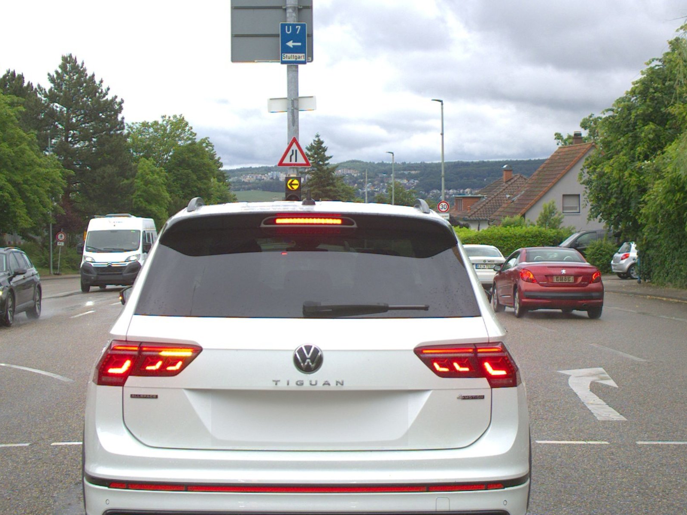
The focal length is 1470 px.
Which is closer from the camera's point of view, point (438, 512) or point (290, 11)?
point (438, 512)

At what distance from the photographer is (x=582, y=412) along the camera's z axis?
13005 millimetres

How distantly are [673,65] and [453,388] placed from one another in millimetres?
45316

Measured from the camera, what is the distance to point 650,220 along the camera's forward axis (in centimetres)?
4818

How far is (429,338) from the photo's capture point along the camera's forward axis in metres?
5.46

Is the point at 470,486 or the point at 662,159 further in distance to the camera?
the point at 662,159

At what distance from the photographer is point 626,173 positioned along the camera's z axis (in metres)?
47.9

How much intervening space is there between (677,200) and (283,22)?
42.5 feet

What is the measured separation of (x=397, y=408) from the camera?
17.9 ft

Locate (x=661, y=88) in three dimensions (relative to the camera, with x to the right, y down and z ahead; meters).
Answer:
(10.37, -5.49, 48.00)

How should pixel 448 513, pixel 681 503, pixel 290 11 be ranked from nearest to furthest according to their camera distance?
pixel 448 513
pixel 681 503
pixel 290 11

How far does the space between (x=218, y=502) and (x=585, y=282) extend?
22.9 m

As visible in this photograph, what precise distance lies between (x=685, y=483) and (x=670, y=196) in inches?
1344

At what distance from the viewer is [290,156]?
35.1 meters

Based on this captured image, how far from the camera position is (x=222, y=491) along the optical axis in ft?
17.5

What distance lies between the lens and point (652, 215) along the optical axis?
1860 inches

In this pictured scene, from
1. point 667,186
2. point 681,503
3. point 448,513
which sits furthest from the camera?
point 667,186

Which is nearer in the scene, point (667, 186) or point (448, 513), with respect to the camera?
point (448, 513)

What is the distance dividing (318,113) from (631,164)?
1577 centimetres

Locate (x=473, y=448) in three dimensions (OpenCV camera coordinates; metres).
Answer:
(0.48, 0.70, 5.44)

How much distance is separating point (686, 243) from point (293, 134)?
1452 centimetres

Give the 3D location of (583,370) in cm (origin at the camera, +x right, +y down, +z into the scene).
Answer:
(276, 129, 1694)

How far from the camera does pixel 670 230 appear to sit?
4642 centimetres
